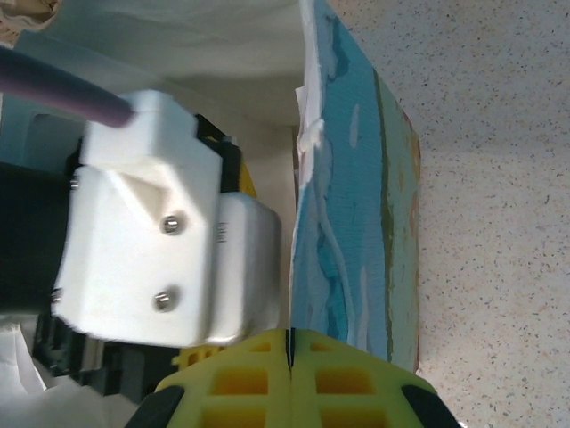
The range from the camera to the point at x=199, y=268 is 0.089 m.
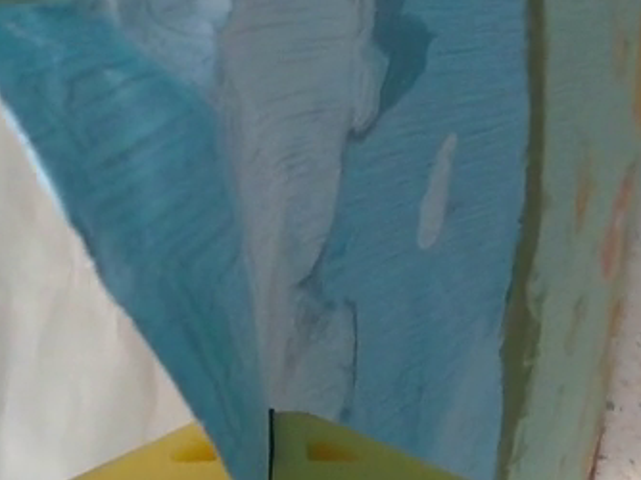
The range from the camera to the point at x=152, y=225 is 0.059 m.
